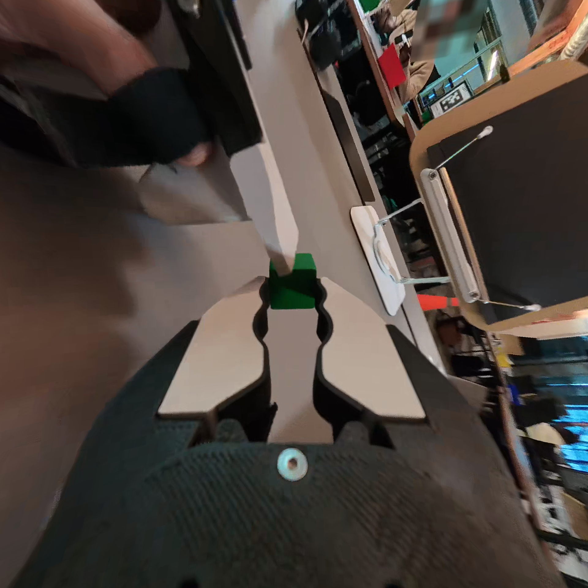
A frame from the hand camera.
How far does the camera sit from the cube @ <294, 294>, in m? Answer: Its depth is about 0.133 m.
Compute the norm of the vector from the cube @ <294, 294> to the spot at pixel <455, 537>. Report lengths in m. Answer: Approximately 0.104 m.
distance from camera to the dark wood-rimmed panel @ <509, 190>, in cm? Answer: Maybe 35.3 cm.
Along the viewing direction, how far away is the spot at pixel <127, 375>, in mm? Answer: The spot at pixel <127, 375> sits about 136 mm away.
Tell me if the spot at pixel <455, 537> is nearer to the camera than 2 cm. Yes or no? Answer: no
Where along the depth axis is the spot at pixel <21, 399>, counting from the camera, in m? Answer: 0.105 m.
